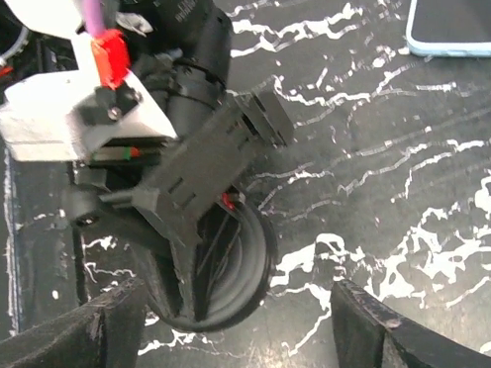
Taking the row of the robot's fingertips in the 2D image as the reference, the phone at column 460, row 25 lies above it.
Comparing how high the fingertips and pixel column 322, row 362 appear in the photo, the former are higher.
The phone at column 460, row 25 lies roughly 28.5 cm from the fingertips.
